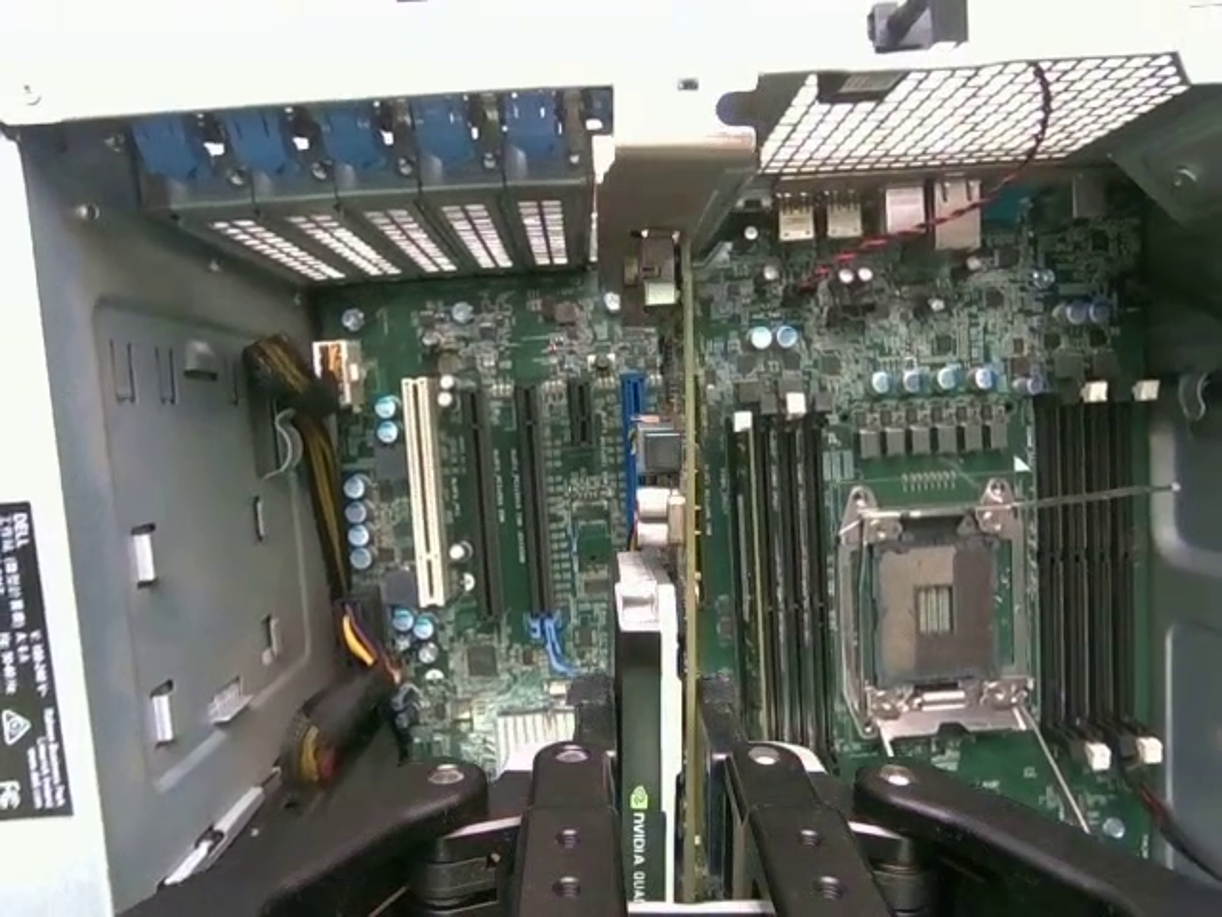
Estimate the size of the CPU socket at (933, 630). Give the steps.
Physical size: about 8.9 cm
Edges: (926, 507), (939, 732)
Size in the image = sqrt((939 - 926)^2 + (732 - 507)^2) = 225 px
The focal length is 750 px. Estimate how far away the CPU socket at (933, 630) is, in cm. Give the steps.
Distance from the camera = focal length * physical size / size in the image = 750 * 8.9 / 225 = 29.7 cm
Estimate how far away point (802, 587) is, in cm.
29.8
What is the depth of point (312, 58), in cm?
13.8
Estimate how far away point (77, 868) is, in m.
0.152
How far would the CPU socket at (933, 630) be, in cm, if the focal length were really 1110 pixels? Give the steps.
Distance from the camera = focal length * physical size / size in the image = 1110 * 8.9 / 225 = 43.9 cm
